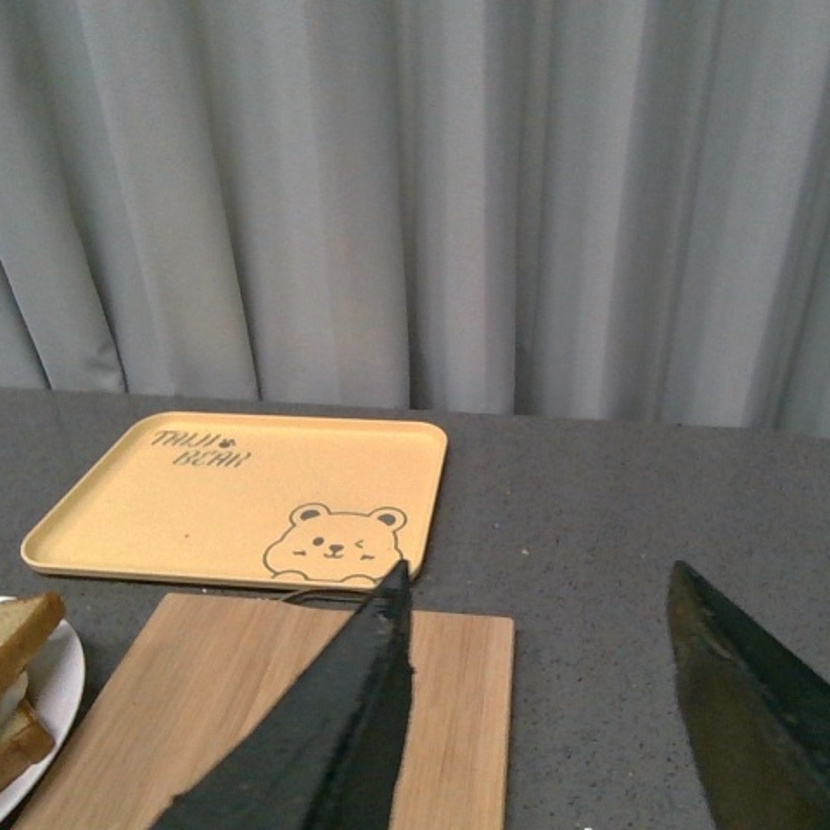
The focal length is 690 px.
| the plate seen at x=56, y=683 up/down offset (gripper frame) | Down 261 mm. |
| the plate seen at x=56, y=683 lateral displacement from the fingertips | Left 250 mm. |
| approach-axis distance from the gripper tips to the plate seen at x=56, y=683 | 192 mm. |
